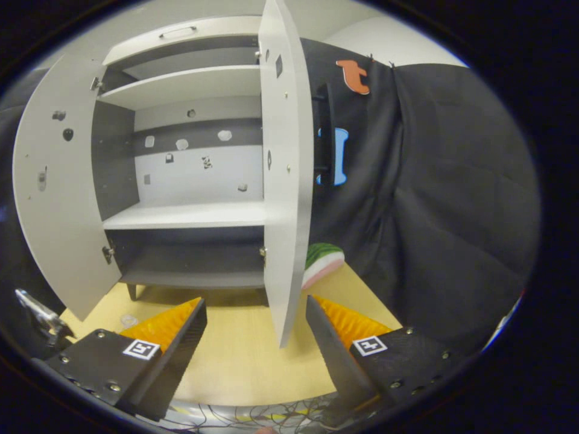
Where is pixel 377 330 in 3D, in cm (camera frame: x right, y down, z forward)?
(5.8, 7.5, 8.8)

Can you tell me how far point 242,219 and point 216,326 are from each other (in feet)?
1.29

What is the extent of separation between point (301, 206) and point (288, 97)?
141 millimetres

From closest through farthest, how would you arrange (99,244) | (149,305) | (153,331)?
1. (153,331)
2. (99,244)
3. (149,305)

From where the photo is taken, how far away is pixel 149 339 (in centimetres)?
6.3

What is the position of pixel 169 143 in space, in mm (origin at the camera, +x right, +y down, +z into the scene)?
(-424, -316, 560)

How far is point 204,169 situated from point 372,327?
70.2cm

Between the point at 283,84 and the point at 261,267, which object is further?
the point at 261,267

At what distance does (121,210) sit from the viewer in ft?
1.53

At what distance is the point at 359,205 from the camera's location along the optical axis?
0.96m

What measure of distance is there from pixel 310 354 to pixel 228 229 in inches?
23.63

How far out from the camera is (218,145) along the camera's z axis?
613 mm

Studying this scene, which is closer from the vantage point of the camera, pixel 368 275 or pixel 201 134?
pixel 201 134

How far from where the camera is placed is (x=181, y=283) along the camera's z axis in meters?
0.50

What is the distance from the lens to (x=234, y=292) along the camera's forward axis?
2.097ft

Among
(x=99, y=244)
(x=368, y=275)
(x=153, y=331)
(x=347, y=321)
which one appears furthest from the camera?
(x=368, y=275)

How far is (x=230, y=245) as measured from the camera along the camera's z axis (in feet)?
2.46

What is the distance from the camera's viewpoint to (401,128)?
798mm

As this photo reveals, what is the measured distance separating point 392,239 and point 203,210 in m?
1.03

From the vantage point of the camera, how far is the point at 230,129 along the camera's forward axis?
60.3 centimetres

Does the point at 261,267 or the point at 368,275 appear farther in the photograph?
the point at 368,275

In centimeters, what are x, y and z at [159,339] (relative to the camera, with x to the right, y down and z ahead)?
(-6.6, 7.7, 6.6)

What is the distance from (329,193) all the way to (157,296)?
900 millimetres
